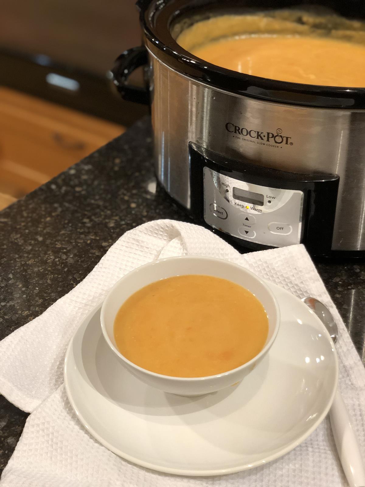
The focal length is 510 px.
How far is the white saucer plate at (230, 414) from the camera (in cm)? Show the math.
Opposite edges: (63, 378), (337, 378)
Real span ≈ 26.4 cm
Span in pixels = 337 - 63 = 274 px
Depth = focal length · real span / span in pixels = 510 · 26.4 / 274 = 49.1 cm
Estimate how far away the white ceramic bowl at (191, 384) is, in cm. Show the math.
Opposite edges: (100, 326), (279, 326)
Real span ≈ 18.2 cm
Span in pixels = 279 - 100 = 179 px
Depth = focal length · real span / span in pixels = 510 · 18.2 / 179 = 51.9 cm
